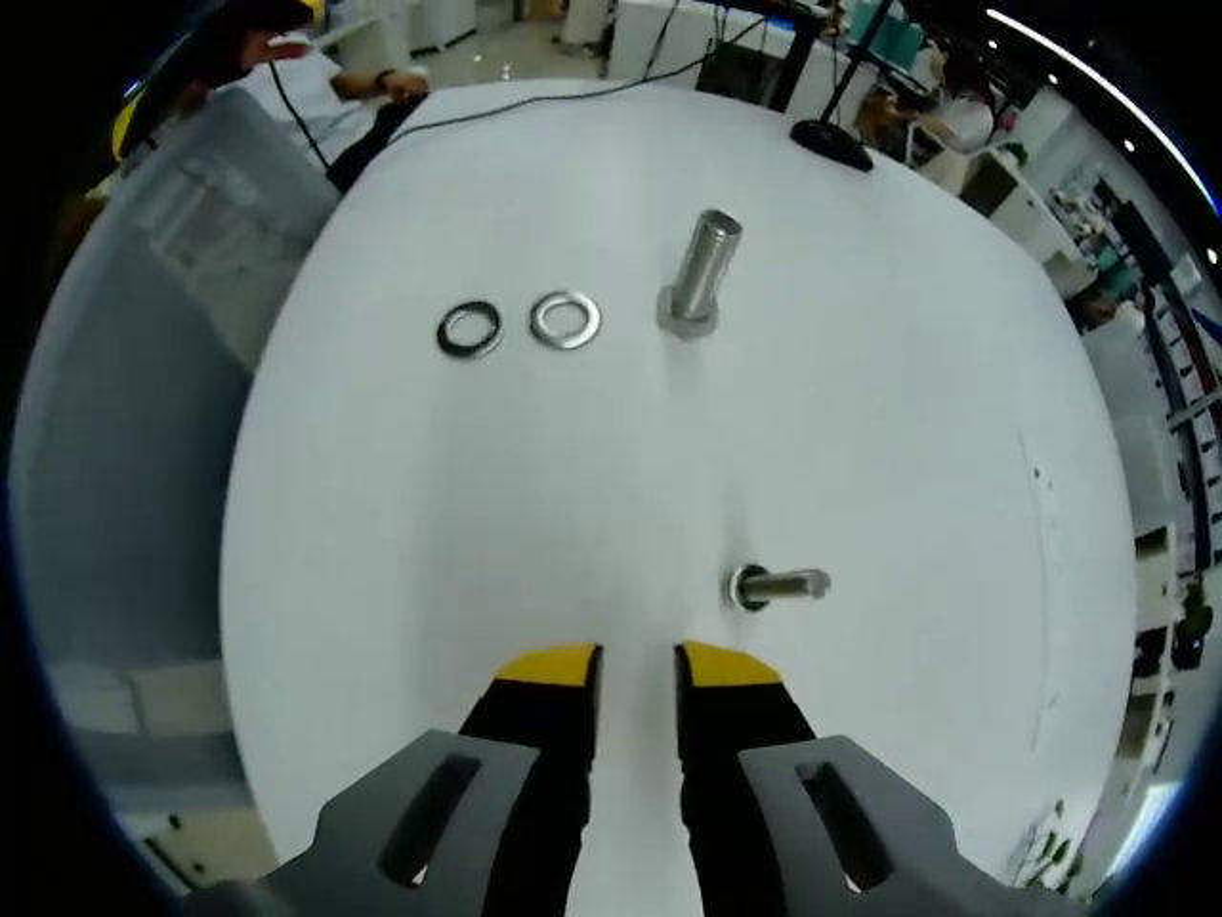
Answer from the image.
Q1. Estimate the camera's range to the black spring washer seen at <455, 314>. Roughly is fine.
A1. 18 cm.

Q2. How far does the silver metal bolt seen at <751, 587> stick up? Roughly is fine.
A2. 6 cm.

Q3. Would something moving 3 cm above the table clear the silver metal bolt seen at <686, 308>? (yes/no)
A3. No.

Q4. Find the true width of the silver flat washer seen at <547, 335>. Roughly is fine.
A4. 3 cm.

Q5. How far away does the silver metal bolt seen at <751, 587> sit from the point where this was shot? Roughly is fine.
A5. 14 cm.

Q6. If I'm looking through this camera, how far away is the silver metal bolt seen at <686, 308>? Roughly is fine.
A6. 18 cm.

